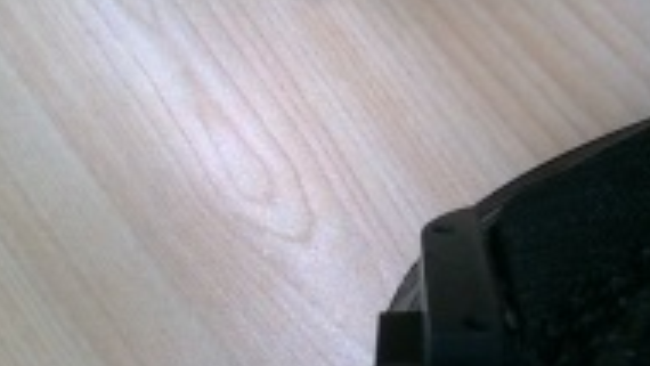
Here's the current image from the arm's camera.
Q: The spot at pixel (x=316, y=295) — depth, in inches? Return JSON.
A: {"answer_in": 7.3}
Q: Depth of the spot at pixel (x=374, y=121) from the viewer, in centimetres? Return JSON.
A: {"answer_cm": 18.2}
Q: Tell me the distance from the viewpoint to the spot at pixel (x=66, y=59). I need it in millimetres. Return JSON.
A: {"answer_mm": 209}
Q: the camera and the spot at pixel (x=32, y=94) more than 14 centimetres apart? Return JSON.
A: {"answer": true}
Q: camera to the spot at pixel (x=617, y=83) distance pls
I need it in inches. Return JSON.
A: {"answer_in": 6.5}
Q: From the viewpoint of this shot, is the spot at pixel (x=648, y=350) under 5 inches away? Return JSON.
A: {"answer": true}
